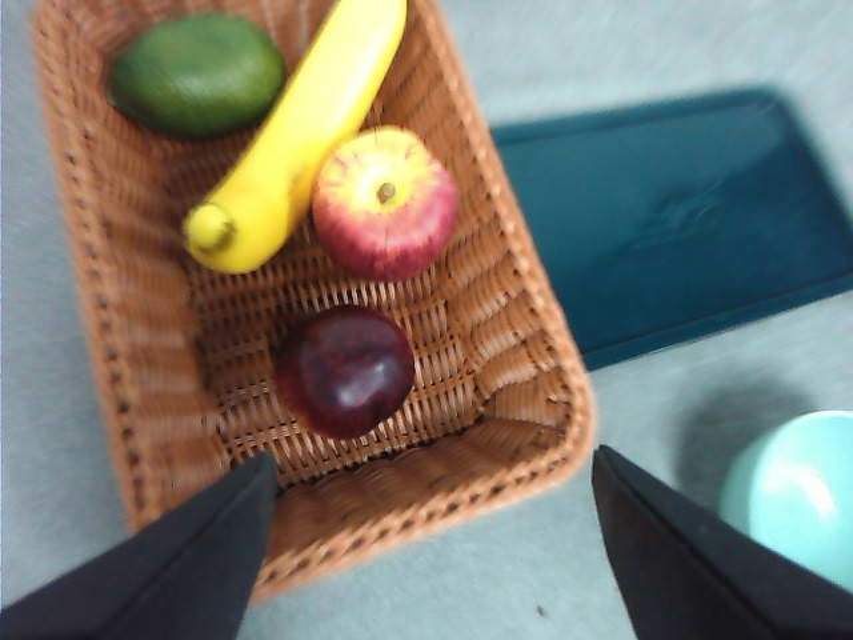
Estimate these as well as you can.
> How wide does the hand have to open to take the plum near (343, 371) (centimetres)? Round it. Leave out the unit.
6
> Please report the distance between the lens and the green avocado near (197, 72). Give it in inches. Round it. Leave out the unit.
11
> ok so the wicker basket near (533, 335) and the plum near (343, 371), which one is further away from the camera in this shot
wicker basket
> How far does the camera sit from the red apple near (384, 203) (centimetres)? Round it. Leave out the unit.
27
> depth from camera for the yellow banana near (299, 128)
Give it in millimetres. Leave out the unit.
292
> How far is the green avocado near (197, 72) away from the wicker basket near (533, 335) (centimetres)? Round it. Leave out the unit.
20
